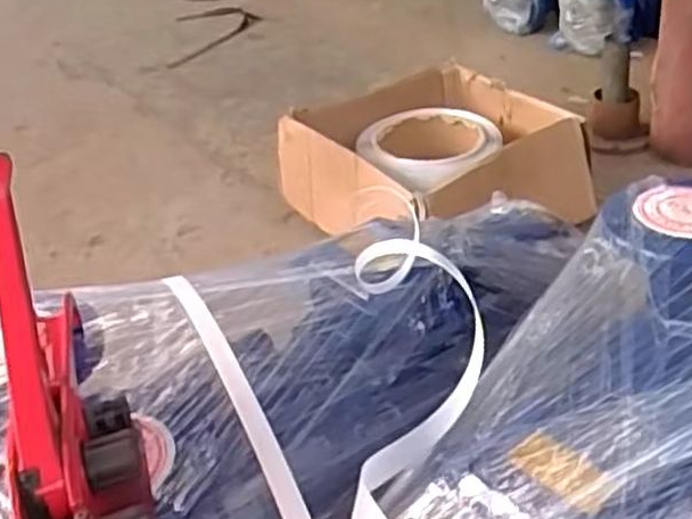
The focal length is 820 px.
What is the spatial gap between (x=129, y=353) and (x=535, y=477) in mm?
339

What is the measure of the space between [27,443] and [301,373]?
0.719 ft

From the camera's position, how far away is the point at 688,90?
1.727 meters

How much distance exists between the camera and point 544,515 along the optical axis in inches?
20.12

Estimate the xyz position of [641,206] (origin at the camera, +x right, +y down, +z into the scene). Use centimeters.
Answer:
(28.4, -5.1, 76.0)

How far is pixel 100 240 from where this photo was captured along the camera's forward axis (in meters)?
1.826

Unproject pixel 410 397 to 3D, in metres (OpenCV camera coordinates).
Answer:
(0.054, 0.113, 0.676)

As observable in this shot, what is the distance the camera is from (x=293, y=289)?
75.7 centimetres

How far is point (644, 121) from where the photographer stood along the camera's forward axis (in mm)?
1888

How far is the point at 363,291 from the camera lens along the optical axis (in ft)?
2.443

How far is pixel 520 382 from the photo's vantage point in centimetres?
62.5

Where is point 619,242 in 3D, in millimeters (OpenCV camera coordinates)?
(253, -15, 736)

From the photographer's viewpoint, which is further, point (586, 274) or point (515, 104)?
point (515, 104)

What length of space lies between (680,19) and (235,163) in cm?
111.7

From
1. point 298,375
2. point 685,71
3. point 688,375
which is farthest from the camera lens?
point 685,71

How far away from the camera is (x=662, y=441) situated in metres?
0.534

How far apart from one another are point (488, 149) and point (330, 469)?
1003 mm

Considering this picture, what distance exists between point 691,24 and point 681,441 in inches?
54.07

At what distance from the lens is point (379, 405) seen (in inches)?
25.74

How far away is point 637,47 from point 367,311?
6.146ft

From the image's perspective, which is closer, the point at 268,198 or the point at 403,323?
the point at 403,323

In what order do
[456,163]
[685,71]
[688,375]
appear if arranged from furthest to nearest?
[685,71] → [456,163] → [688,375]

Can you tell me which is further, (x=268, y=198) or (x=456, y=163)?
(x=268, y=198)
